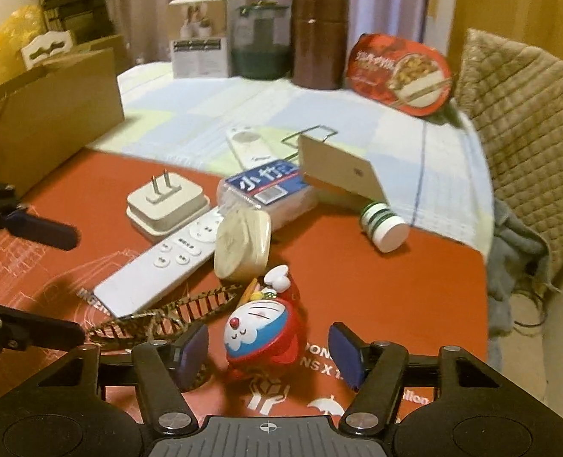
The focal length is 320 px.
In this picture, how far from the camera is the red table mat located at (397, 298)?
22 centimeters
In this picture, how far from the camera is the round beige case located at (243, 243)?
21 centimeters
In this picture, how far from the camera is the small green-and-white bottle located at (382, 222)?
25 centimeters
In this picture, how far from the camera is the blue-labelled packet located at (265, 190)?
26 centimeters
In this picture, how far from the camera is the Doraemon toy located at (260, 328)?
15 centimeters
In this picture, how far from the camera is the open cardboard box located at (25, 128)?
28 centimeters
